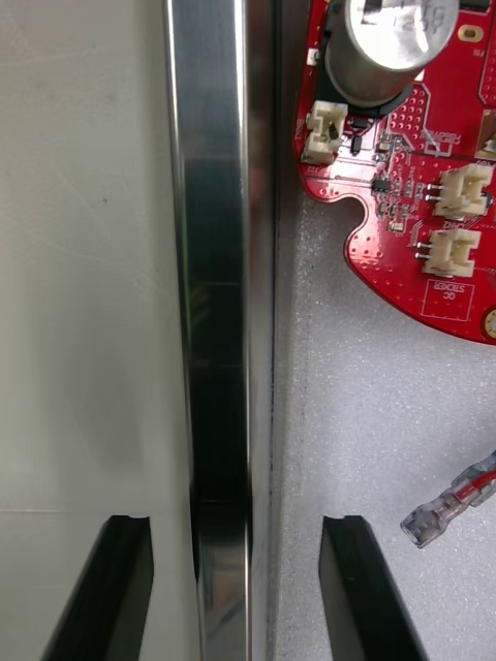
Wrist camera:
> Guess how far pixel x=242, y=552 is from the lens. (Unit: cm) A rough figure will do.
8
> Guess how far pixel x=310, y=578 is from the lens. (Unit: cm) A rough figure will do.
12
> Guess how far pixel x=453, y=316 is from the lens. (Unit: cm) A rough figure will do.
8
> Guess how far pixel x=286, y=49 is from the lens. (Unit: cm) A rough figure will do.
8
> Guess how far pixel x=300, y=156 is from the lens. (Unit: cm) A rough figure will do.
7
> Guess how far pixel x=225, y=644 is from the lens. (Unit: cm) A rough figure will do.
9
